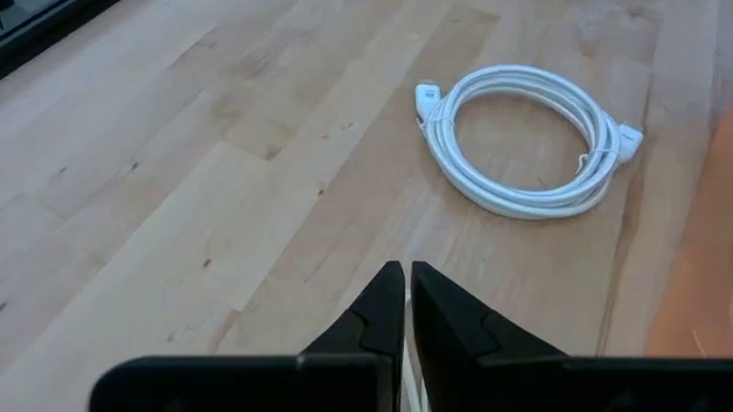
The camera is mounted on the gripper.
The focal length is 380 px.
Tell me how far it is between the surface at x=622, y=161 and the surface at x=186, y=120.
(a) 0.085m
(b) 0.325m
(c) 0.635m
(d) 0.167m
b
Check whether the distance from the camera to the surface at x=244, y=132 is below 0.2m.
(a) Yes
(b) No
b
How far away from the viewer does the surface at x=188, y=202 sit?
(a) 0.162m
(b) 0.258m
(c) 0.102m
b
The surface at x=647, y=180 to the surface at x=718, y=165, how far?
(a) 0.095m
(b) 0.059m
b
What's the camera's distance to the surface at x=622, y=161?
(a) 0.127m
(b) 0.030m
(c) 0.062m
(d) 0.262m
d
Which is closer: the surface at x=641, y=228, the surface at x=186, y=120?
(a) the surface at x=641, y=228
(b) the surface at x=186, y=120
a
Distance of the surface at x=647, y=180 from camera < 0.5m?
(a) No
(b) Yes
b
